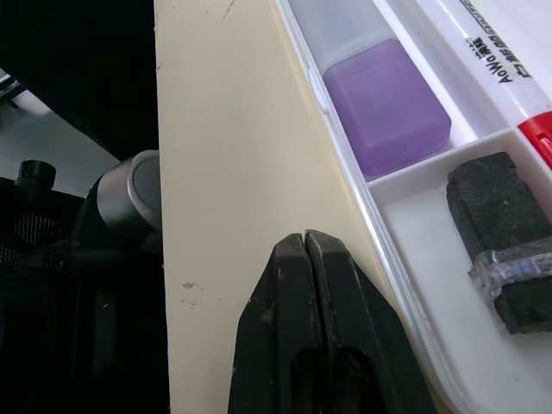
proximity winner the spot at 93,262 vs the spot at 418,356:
spot at 418,356
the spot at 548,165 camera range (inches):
3.2
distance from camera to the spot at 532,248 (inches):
2.9
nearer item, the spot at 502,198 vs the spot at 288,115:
spot at 502,198
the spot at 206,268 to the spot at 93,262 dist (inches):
6.0
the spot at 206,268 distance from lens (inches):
4.5
